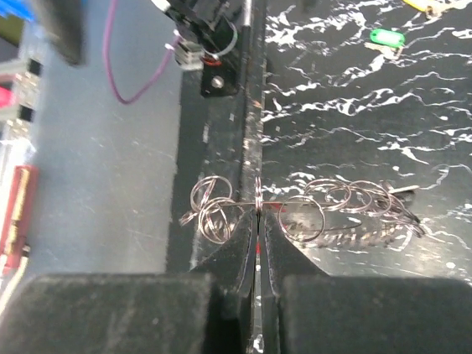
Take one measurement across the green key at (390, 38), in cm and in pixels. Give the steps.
Real size ≈ 4.9 cm
Edges: (371, 34), (404, 41)
Size in pixels = √((404 − 371)² + (41 − 34)²) = 34 px
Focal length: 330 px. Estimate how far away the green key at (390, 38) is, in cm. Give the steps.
Distance = focal length × real size ÷ size in pixels = 330 × 4.9 ÷ 34 = 47.6 cm
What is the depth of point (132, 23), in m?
0.662
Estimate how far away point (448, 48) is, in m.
0.448
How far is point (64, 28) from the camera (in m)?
0.096
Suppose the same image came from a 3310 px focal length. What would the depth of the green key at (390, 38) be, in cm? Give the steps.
Distance = focal length × real size ÷ size in pixels = 3310 × 4.9 ÷ 34 = 477.0 cm
